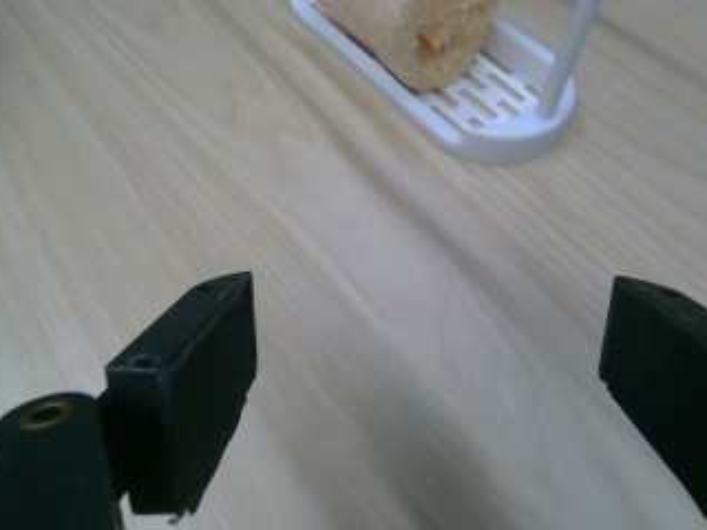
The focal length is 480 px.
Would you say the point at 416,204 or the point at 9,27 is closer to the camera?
the point at 416,204

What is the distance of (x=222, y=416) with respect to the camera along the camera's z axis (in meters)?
0.082

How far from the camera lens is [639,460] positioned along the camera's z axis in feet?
0.469

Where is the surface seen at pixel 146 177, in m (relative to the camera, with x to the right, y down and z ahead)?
(-0.084, -0.036, 0.202)

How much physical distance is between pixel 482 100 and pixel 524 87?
2.3 centimetres

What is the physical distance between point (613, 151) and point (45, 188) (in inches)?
9.39

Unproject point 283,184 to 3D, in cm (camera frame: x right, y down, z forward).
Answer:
(-2.8, -3.3, 19.9)

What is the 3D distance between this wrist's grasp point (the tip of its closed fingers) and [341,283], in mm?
67

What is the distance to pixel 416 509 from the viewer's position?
0.140m

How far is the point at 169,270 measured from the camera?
181 mm

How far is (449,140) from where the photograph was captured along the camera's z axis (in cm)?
20.1

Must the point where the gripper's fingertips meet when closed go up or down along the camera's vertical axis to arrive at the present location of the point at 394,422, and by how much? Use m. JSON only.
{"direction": "down", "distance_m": 0.044}

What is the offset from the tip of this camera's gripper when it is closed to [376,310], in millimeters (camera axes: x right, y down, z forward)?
(-7, 10, 59)

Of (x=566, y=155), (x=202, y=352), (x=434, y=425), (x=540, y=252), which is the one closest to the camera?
(x=202, y=352)

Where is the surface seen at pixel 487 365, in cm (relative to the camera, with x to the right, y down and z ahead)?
(4.5, 3.4, 15.9)

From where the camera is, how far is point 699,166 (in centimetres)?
19.7

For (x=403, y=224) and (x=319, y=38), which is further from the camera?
(x=319, y=38)

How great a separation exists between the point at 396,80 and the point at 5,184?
0.171 meters

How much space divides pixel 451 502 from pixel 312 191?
0.406 feet

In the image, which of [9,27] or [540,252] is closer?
[540,252]

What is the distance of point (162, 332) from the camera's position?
7.4 centimetres

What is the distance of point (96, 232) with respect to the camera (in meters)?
0.190

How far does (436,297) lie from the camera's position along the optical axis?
172 mm

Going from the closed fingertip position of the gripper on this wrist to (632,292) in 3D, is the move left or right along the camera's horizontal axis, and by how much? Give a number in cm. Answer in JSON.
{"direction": "right", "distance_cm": 3.6}

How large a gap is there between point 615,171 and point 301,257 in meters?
0.136

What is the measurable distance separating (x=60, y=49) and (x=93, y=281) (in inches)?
5.39

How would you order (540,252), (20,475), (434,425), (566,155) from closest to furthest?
1. (20,475)
2. (434,425)
3. (540,252)
4. (566,155)
